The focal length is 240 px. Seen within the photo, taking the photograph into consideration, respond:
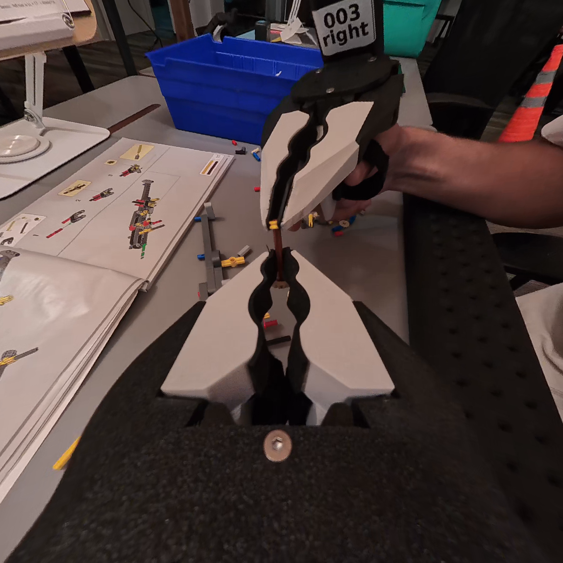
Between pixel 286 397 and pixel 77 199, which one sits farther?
pixel 77 199

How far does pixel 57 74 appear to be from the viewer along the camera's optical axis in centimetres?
243.5

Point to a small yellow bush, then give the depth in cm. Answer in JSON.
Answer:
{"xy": [273, 224], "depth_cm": 12.8}

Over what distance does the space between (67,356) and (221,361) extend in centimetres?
18.5

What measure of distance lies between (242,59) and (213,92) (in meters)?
0.192

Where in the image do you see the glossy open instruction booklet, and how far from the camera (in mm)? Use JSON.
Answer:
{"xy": [122, 207], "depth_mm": 291}

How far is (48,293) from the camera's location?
0.670 feet

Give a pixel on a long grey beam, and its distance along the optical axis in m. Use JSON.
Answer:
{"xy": [210, 249], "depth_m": 0.254}

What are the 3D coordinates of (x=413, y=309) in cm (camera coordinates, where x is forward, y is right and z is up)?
(22.1, 12.4, -2.6)

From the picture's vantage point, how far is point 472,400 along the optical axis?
0.546ft

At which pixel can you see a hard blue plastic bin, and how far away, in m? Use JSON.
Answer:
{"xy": [225, 88], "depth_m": 0.357}

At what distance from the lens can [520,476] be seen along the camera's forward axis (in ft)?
0.464

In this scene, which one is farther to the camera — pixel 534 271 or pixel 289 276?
pixel 534 271

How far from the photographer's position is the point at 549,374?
0.216m

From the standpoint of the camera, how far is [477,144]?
10.24 inches

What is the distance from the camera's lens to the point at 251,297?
0.321 ft

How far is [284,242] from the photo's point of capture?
27.8cm

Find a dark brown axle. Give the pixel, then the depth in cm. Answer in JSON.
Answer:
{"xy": [278, 252], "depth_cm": 13.2}

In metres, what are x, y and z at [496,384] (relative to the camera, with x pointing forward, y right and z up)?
(0.173, 0.158, -0.075)

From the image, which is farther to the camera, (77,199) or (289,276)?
(77,199)

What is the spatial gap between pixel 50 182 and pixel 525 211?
1.966ft

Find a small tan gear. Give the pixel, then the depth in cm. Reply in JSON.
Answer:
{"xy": [278, 284], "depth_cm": 13.7}

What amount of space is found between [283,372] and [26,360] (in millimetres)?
195
